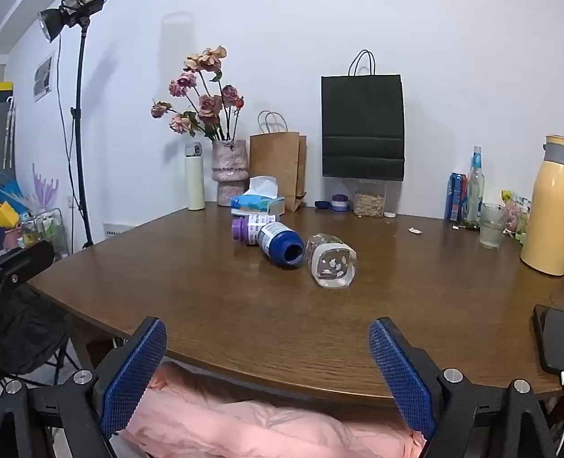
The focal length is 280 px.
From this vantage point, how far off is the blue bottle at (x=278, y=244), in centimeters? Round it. 47 cm
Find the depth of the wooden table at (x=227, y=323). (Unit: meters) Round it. 0.32 m
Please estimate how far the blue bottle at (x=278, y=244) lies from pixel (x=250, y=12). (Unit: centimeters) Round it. 97 cm
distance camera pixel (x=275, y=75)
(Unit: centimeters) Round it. 90 cm
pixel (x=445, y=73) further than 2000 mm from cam No
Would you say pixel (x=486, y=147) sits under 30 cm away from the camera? No
